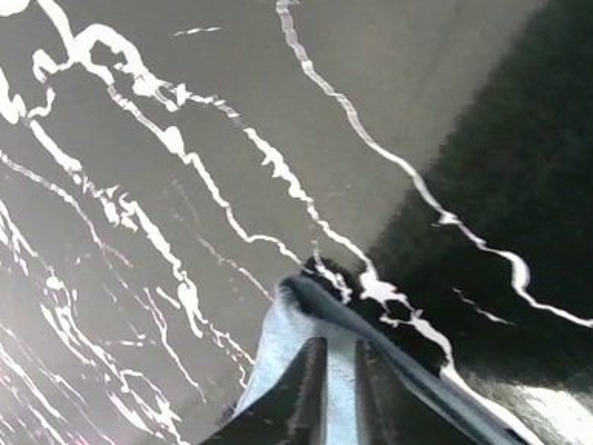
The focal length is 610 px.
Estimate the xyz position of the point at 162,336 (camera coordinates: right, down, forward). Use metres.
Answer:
(-0.049, 0.042, 0.225)

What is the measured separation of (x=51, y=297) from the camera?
28.3 cm

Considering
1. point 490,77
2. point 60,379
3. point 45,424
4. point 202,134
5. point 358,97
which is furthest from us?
point 45,424

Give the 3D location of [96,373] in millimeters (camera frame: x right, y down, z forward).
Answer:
(-95, 72, 290)

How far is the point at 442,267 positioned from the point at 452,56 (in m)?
0.042

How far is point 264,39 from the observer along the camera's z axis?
130mm

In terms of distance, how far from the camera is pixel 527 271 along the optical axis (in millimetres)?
110

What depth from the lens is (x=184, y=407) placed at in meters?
0.240

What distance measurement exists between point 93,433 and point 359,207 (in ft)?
0.888

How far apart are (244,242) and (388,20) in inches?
3.01

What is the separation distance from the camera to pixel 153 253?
7.94 inches

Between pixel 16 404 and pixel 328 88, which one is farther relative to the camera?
pixel 16 404

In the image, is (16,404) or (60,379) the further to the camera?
(16,404)

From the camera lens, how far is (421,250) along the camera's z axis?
125 millimetres

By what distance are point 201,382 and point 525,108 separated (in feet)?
0.531

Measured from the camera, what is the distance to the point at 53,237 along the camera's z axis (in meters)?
0.250

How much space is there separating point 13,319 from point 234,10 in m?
0.268

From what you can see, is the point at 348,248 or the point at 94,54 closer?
the point at 348,248

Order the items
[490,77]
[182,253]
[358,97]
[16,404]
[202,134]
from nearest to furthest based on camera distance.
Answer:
[490,77], [358,97], [202,134], [182,253], [16,404]

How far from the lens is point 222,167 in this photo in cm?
15.8

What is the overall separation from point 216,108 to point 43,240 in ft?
0.469

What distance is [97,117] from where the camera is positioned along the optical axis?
18.8 centimetres

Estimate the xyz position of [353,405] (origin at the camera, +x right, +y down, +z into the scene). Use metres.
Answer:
(0.016, 0.050, 0.160)
